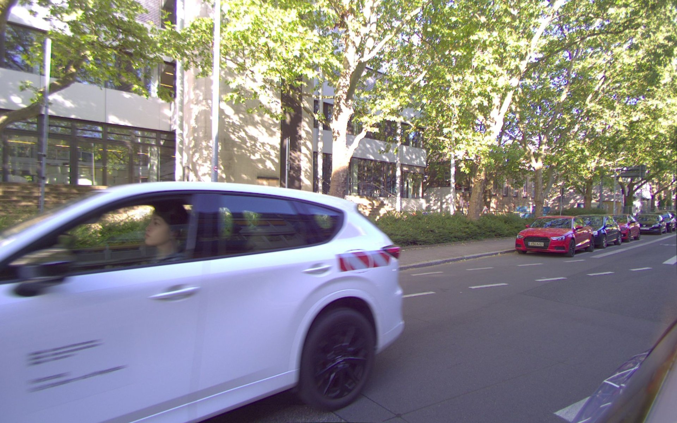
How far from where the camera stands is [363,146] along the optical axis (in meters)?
29.2

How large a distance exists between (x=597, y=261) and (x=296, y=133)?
1431cm

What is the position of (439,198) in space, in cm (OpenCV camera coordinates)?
(1322, -109, 4394)

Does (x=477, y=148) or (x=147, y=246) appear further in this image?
(x=477, y=148)

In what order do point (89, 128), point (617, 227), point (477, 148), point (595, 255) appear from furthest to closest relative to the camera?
point (89, 128) > point (617, 227) > point (477, 148) > point (595, 255)

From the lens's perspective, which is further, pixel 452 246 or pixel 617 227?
pixel 617 227

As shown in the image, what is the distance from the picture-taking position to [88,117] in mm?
17159

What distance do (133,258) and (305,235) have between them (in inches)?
65.2

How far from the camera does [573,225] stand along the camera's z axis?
41.5 feet

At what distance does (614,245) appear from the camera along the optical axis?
15.5 metres

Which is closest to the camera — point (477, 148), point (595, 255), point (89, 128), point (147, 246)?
point (147, 246)

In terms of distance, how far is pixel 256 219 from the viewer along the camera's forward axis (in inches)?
97.2

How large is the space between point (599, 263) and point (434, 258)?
4.62m

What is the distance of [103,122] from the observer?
17.8 m

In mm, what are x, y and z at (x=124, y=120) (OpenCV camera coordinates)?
(-10848, -4366, 18146)

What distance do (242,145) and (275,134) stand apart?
6.49ft

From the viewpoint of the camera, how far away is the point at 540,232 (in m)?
12.4

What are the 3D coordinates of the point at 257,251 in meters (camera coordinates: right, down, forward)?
(-0.84, 0.46, 3.84)

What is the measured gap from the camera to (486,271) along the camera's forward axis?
29.1ft

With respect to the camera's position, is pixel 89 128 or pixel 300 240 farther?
pixel 89 128

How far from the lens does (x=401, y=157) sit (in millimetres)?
26289

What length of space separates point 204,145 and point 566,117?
2952 centimetres

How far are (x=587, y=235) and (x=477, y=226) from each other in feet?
13.6
